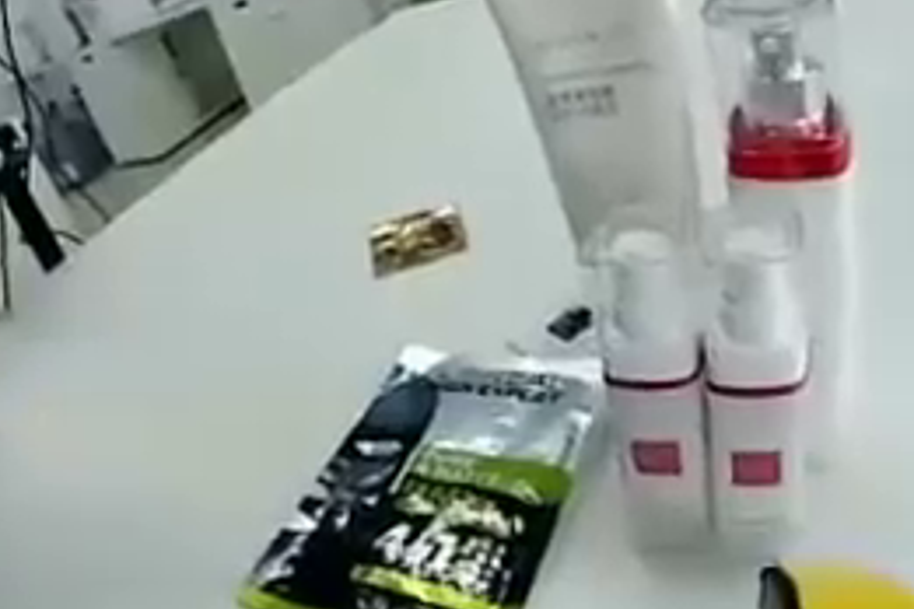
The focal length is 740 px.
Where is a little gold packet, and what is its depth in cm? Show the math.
Pixel: (418, 236)
Edge pixels: (370, 252), (464, 226)
Size in pixels = √((464 − 370)² + (252 − 226)²) = 98 px
Physical size ≈ 6.7 cm
Depth = focal length × physical size ÷ size in pixels = 740 × 6.7 ÷ 98 = 50.6 cm
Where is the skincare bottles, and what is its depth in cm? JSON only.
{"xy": [716, 348], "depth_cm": 17.4}
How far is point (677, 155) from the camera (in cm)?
21.2
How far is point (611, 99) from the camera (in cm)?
21.3
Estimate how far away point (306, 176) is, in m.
0.685
